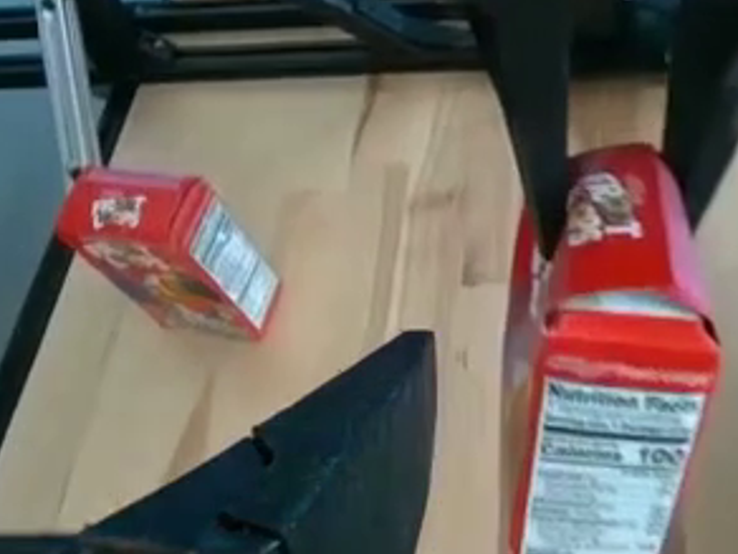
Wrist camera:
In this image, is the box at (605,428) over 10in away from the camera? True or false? False
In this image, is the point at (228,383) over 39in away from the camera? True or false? False
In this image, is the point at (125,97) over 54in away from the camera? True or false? False
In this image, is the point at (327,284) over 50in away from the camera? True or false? False
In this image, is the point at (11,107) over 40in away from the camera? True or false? False
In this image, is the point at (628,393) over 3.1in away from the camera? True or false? True
